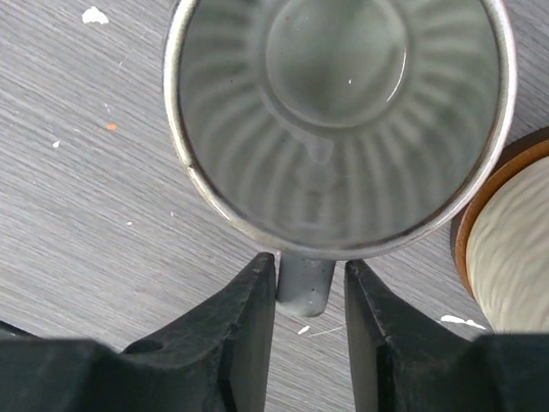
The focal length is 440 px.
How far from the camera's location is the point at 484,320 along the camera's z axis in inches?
9.25

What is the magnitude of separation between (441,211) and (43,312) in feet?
0.802

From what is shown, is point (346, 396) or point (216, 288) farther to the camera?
point (346, 396)

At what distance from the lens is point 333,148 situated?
0.150m

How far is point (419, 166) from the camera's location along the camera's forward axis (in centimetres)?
12.6

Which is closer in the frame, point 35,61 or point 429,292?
point 35,61

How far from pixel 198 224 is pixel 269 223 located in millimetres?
114

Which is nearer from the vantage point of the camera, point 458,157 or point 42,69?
point 458,157

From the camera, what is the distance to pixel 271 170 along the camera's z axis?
5.34 inches

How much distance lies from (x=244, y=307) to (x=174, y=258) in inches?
5.87

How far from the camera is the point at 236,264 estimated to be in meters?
0.236

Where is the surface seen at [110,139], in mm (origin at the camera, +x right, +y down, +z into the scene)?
(-74, -30, 211)

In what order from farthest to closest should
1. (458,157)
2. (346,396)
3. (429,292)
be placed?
(346,396) > (429,292) > (458,157)

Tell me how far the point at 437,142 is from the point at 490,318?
0.093 metres

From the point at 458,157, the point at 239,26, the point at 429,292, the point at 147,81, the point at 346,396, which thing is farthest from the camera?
the point at 346,396

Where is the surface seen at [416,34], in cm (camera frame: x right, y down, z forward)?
(4.6, -5.5, 13.9)

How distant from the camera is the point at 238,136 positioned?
13.3 centimetres

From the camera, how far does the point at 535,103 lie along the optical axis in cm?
17.8

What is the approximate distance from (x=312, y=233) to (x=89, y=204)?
0.150 meters

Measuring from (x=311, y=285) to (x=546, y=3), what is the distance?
0.462 feet

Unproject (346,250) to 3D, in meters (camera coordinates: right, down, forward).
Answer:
(0.019, 0.012, 0.114)

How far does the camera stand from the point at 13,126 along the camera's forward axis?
0.702 ft

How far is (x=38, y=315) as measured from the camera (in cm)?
27.0
